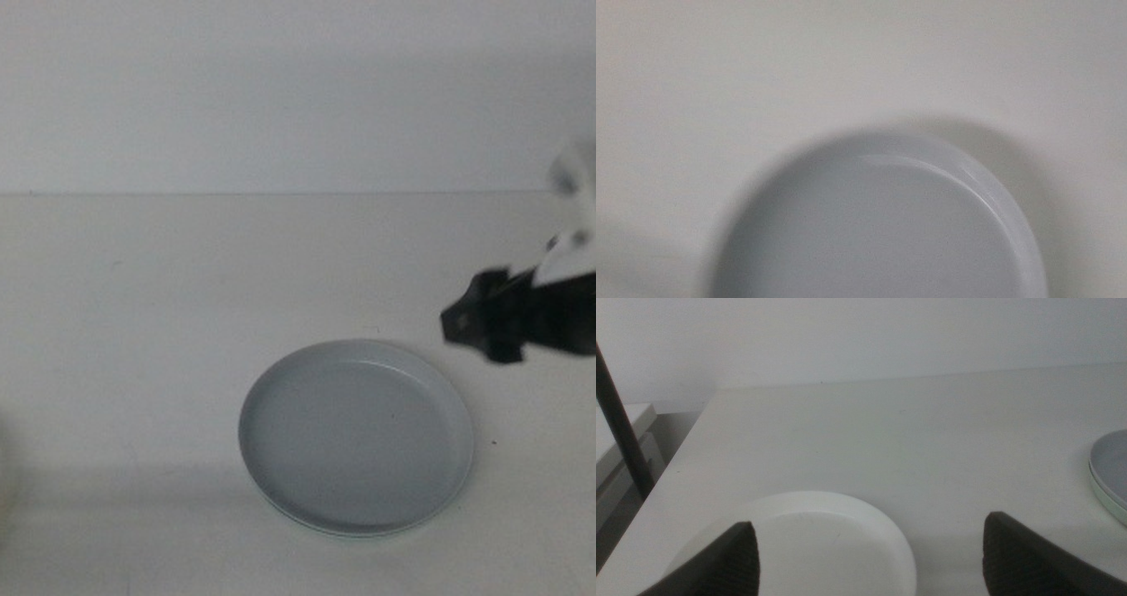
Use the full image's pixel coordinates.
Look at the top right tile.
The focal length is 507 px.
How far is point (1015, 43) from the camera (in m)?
0.291
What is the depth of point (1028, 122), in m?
0.274
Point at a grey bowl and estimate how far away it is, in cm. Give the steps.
Pixel: (878, 270)
Opposite edges: (717, 267), (1043, 267)
Apparent size = 1043 - 717 = 326 px
Actual size ≈ 17.8 cm
Distance from the camera = focal length · actual size / apparent size = 507 · 17.8 / 326 = 27.7 cm
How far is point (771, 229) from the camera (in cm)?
29.2
